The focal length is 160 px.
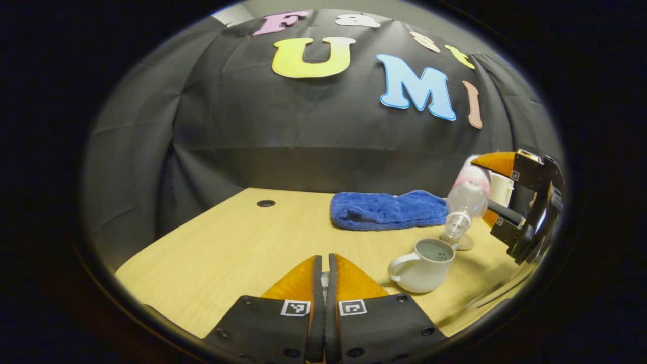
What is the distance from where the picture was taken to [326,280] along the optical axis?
0.092 metres

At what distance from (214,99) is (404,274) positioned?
2.687 ft

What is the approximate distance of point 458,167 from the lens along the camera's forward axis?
536 millimetres

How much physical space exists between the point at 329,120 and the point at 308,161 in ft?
0.598

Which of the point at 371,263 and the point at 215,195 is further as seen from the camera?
the point at 215,195

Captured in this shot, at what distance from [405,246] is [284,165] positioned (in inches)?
19.32

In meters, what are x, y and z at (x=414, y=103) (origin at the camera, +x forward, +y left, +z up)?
(0.487, -0.358, 0.369)

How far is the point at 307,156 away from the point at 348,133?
17.2cm

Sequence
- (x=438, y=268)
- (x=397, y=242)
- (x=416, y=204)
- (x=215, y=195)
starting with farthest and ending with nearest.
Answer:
(x=215, y=195), (x=416, y=204), (x=397, y=242), (x=438, y=268)

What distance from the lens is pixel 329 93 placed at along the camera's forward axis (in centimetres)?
49.5

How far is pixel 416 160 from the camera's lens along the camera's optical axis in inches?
21.63

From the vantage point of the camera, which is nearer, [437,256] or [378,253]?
[437,256]

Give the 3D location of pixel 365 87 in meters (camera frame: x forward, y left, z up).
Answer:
(0.484, -0.156, 0.417)

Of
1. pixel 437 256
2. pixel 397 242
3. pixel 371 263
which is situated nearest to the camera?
pixel 437 256

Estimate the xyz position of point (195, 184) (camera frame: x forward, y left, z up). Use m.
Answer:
(0.550, 0.566, 0.009)

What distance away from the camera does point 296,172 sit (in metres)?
0.592

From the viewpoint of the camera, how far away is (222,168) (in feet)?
1.884

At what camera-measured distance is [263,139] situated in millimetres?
538

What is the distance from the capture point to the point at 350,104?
506 mm

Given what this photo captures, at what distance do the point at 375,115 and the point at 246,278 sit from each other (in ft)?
2.070

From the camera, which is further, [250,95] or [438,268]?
[250,95]

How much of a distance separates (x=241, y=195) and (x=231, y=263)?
37.8 centimetres

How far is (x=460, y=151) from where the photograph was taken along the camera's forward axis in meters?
0.516
